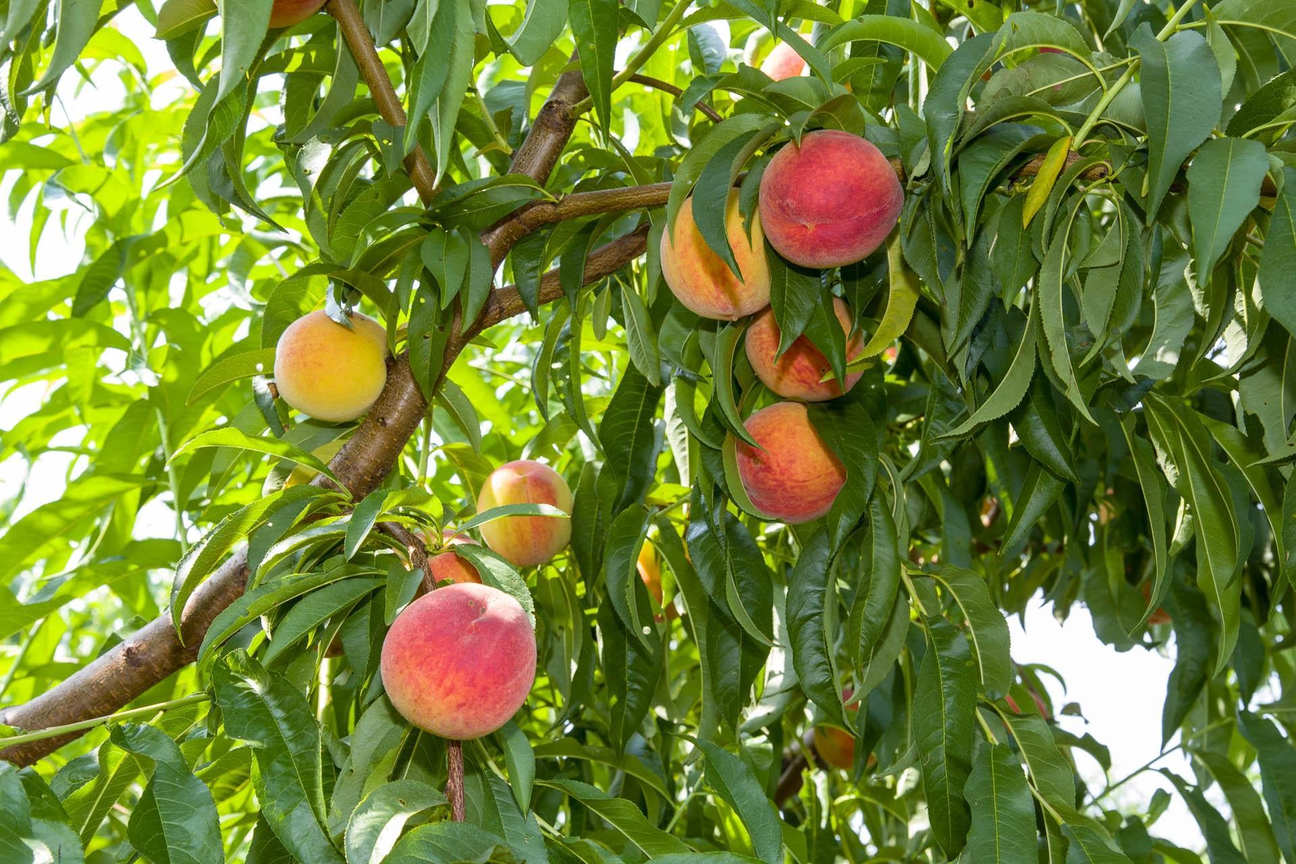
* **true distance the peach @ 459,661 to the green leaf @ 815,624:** 21.9 cm.
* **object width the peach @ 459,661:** 7.2 cm.
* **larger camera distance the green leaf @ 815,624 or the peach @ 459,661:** The green leaf.
